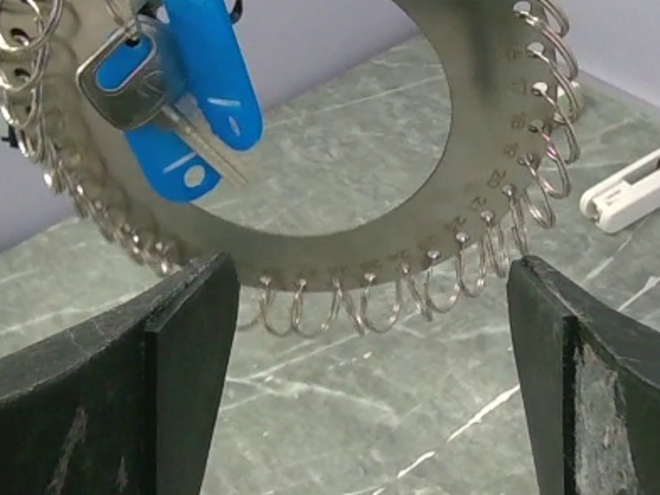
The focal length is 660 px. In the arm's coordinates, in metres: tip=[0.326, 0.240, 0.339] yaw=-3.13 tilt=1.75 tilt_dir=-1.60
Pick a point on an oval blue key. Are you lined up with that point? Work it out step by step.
Oval blue key: pixel (207, 46)
Going straight down, the gripper lands: below the picture
Offset right in the picture ≈ -0.029 m
Offset up in the picture ≈ 0.023 m
Picture right, in the arm's axes = (cos(yaw), sin(yaw)) = (cos(-3.13), sin(-3.13)) = (-1.000, -0.012)
Picture up, in the arm's axes = (-sin(yaw), cos(yaw)) = (0.012, -1.000)
Move = offset right × picture right + offset up × picture up = -0.029 × (-1.000, -0.012) + 0.023 × (0.012, -1.000) = (0.029, -0.023) m
Goal = tip + move = (0.326, 0.240) + (0.029, -0.023) = (0.355, 0.217) m
Distance to move = √(0.029² + (-0.023)²) = 0.037 m
Lined up (within 0.02 m)? 0.037 ≥ 0.02, so no
